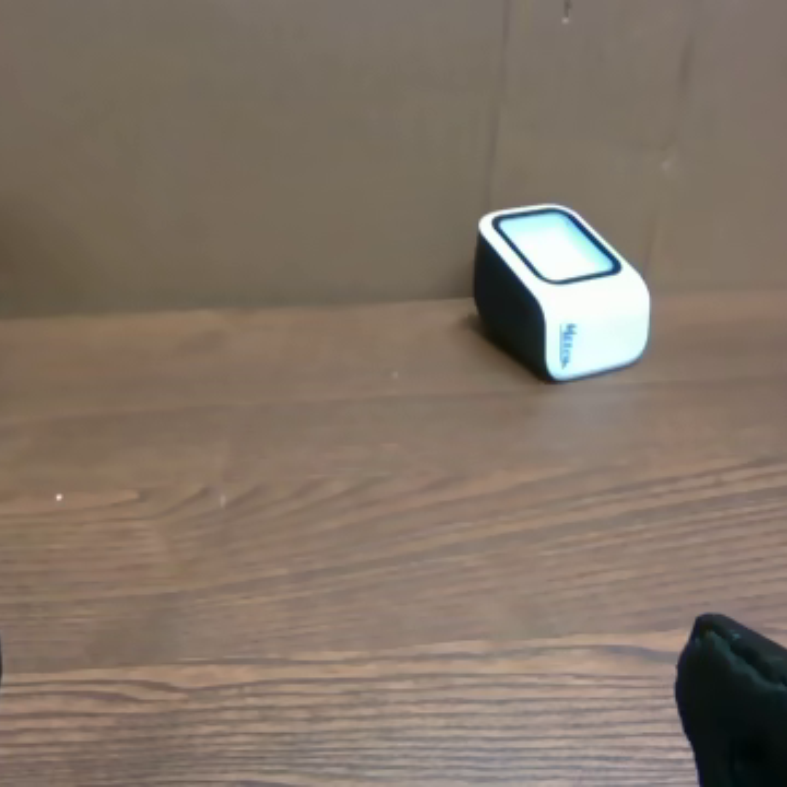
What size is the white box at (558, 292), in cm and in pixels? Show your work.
Physical span ≈ 12.4 cm
Opposite edges: (473, 292), (648, 292)
Span in the image = 648 − 473 = 175 px
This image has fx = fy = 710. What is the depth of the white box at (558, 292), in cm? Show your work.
Distance from the camera = focal length × physical span ÷ span in the image = 710 × 12.4 ÷ 175 = 50.3 cm
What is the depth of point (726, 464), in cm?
40.6
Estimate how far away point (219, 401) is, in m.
0.483
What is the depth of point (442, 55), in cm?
53.6
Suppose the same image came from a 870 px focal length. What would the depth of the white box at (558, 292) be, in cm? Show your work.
Distance from the camera = focal length × physical span ÷ span in the image = 870 × 12.4 ÷ 175 = 61.6 cm
